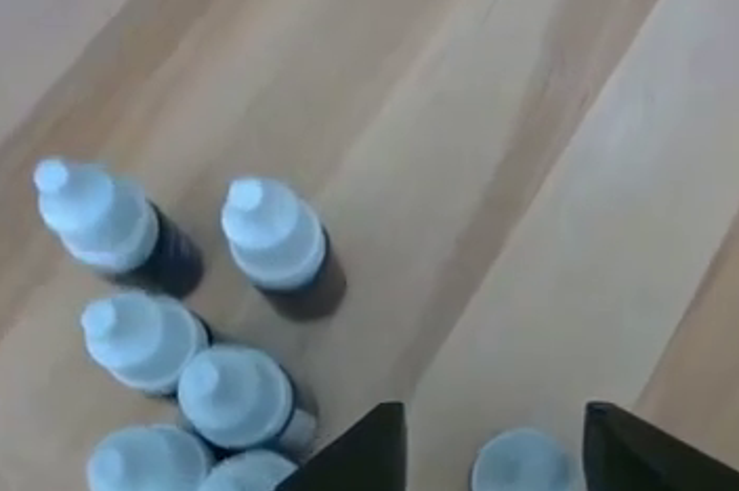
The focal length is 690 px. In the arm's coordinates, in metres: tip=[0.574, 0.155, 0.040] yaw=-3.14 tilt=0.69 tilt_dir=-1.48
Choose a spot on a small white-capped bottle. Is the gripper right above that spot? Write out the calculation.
Small white-capped bottle: pixel (118, 233)
Spot straight below the gripper: (505, 467)
Error right in the image ≈ -0.074 m
Error up in the image ≈ 0.040 m
Image right, in the arm's axes = (cos(yaw), sin(yaw)) = (cos(-3.14), sin(-3.14)) = (-1.000, -0.002)
Image up, in the arm's axes = (-sin(yaw), cos(yaw)) = (0.002, -1.000)
Move = error right × image right + error up × image up = -0.074 × (-1.000, -0.002) + 0.040 × (0.002, -1.000) = (0.074, -0.040) m
Target = tip + move = (0.574, 0.155) + (0.074, -0.040) = (0.648, 0.115) m
Length of the move = √(0.074² + (-0.040)²) = 0.084 m
Lined up (within 0.02 m)? 0.084 ≥ 0.02, so no
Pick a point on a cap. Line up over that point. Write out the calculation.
Cap: pixel (150, 460)
Spot straight below the gripper: (505, 467)
Error right in the image ≈ -0.058 m
Error up in the image ≈ -0.004 m
Image right, in the arm's axes = (cos(yaw), sin(yaw)) = (cos(-3.14), sin(-3.14)) = (-1.000, -0.002)
Image up, in the arm's axes = (-sin(yaw), cos(yaw)) = (0.002, -1.000)
Move = error right × image right + error up × image up = -0.058 × (-1.000, -0.002) + (-0.004) × (0.002, -1.000) = (0.058, 0.004) m
Target = tip + move = (0.574, 0.155) + (0.058, 0.004) = (0.632, 0.159) m
Length of the move = √(0.058² + 0.004²) = 0.058 m
Lined up before moving (within 0.02 m)? 0.058 ≥ 0.02, so no
